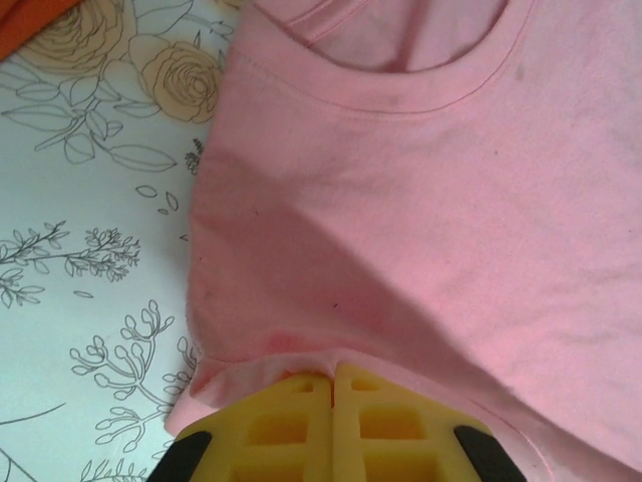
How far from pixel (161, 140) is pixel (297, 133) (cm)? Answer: About 4.9 cm.
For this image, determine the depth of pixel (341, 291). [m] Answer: About 0.164 m.
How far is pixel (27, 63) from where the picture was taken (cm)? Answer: About 11.8 cm.
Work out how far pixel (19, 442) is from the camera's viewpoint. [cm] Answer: About 12.7 cm.
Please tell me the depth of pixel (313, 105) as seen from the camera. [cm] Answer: About 15.2 cm.
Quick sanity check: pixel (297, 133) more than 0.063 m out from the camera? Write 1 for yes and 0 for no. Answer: 1
